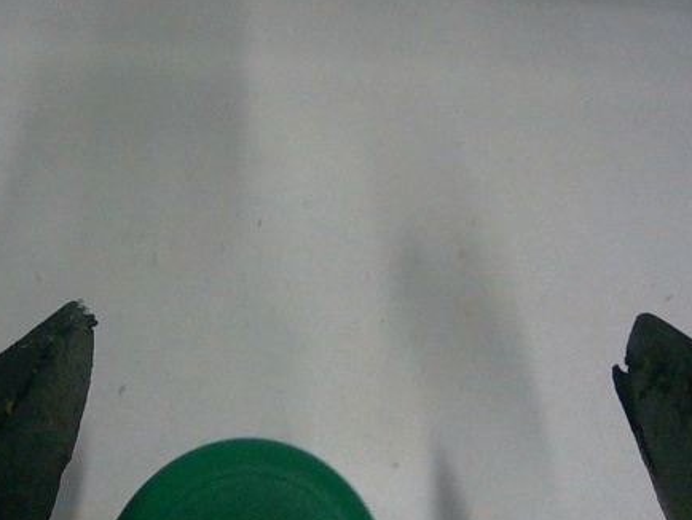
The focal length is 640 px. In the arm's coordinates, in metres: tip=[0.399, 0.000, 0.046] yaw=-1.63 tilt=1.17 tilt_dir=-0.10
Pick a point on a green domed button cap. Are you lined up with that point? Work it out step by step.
Green domed button cap: at (243, 498)
Where the gripper would land if it went straight down: (310, 441)
Gap right in the picture ≈ -0.016 m
Gap up in the picture ≈ -0.027 m
Picture right, in the arm's axes = (cos(yaw), sin(yaw)) = (cos(-1.63), sin(-1.63)) = (-0.059, -0.998)
Picture up, in the arm's axes = (-sin(yaw), cos(yaw)) = (0.998, -0.059)
Move = gap right · picture right + gap up · picture up = -0.016 · (-0.059, -0.998) + (-0.027) · (0.998, -0.059) = (-0.026, 0.018) m
New position = tip + move = (0.399, 0.000) + (-0.026, 0.018) = (0.373, 0.018) m
Length of the move = √((-0.026)² + 0.018²) = 0.032 m
Lined up (within 0.02 m)? 0.032 ≥ 0.02, so no
